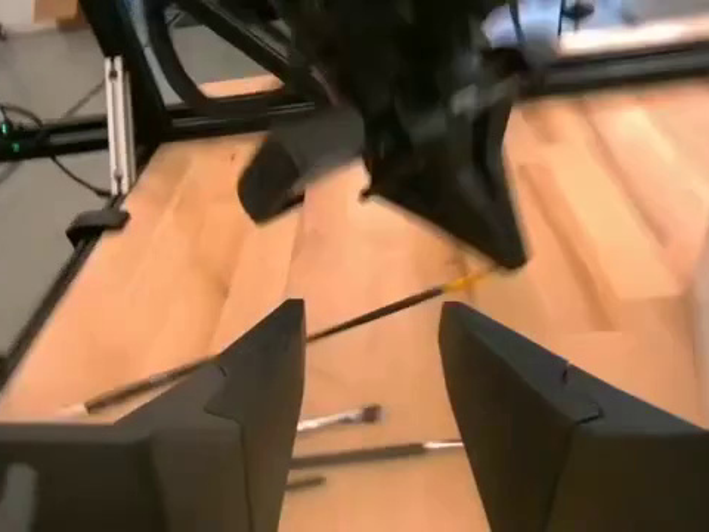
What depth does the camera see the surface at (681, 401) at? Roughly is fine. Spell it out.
twenty-seven centimetres
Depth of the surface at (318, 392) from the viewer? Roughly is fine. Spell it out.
thirty centimetres
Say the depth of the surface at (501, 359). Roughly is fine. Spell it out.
eight centimetres
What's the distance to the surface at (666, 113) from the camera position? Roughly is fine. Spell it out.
forty-nine centimetres
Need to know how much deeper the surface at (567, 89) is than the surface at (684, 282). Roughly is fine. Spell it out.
twenty-two centimetres
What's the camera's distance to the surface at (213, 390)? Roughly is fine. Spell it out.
six centimetres
